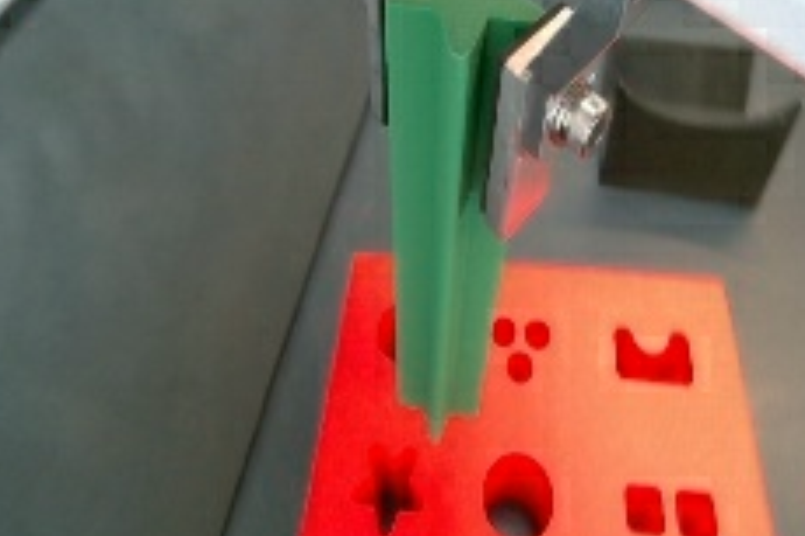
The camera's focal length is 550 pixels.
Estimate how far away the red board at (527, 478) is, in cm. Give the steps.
True span ≈ 22.8 cm
Edges: (313, 478), (761, 478)
Span in pixels = 761 − 313 = 448 px
Distance from the camera = focal length × true span / span in pixels = 550 × 22.8 / 448 = 28.0 cm
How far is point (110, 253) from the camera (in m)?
0.312
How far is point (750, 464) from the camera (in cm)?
27.7
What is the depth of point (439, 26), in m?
0.119
